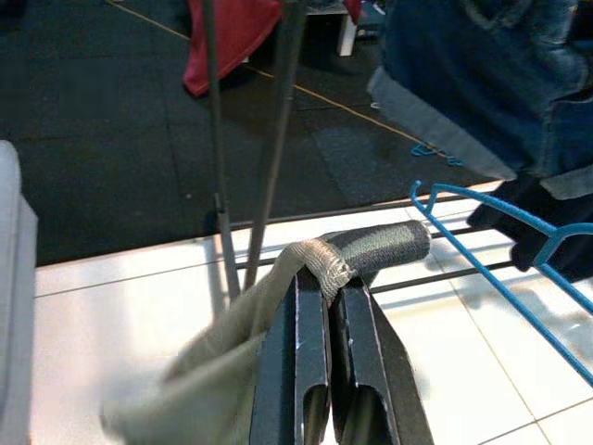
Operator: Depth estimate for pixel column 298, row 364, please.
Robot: 0.070 m.
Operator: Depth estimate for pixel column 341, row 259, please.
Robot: 0.092 m.
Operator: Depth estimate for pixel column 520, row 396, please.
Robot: 0.834 m.
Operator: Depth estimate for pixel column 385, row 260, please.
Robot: 0.100 m.
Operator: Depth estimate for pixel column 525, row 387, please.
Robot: 0.846 m.
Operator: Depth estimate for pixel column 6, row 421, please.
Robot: 0.520 m.
